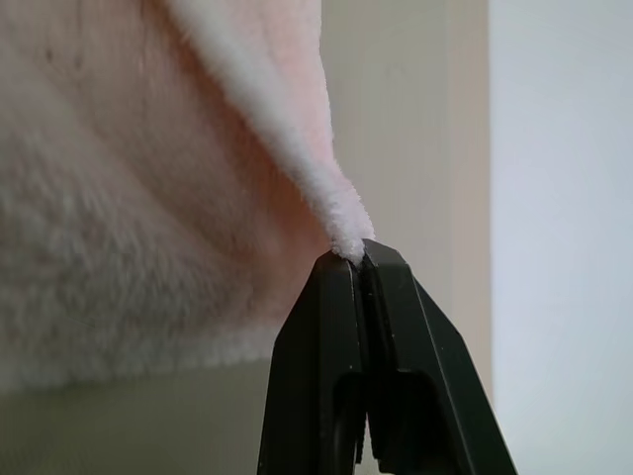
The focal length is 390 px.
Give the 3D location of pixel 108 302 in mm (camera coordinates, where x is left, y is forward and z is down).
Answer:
(34, 65, 11)

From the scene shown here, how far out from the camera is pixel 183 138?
0.074m

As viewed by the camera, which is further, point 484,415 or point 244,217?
point 244,217

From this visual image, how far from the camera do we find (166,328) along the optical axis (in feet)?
0.238

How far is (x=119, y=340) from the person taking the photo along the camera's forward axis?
68 millimetres

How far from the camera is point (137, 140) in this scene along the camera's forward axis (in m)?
0.070

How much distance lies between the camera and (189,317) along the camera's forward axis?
0.075m

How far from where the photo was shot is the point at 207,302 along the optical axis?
78mm

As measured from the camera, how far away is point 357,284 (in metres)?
0.075

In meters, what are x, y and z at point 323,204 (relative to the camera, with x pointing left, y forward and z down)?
(-0.002, 0.080, -0.007)

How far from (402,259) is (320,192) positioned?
0.84 inches

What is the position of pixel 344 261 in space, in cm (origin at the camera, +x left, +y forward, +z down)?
(-0.7, 7.8, 0.5)

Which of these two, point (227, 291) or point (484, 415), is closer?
point (484, 415)

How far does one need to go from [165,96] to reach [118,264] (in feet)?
0.106

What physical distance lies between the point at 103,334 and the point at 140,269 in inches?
0.50

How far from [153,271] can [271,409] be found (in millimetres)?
31

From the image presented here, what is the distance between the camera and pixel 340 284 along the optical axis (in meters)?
0.072

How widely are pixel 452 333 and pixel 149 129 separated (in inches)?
2.58

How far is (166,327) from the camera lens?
0.238 feet

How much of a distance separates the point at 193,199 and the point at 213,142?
0.040 feet
